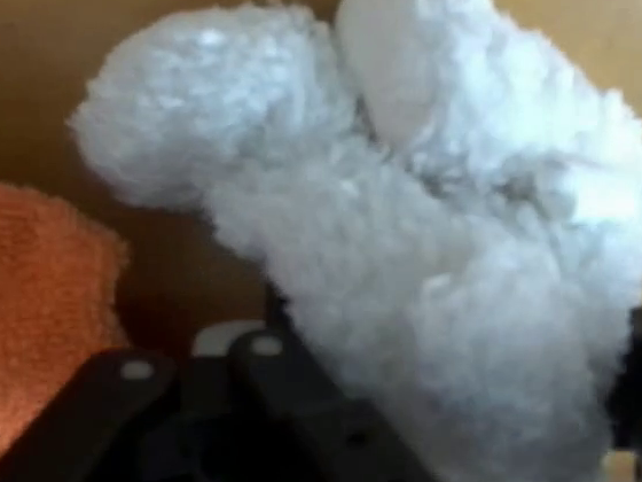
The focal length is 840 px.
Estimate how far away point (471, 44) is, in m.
0.133
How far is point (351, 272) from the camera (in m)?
0.129
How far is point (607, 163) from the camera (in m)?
0.135
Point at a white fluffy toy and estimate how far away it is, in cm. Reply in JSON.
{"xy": [383, 218], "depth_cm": 13.2}
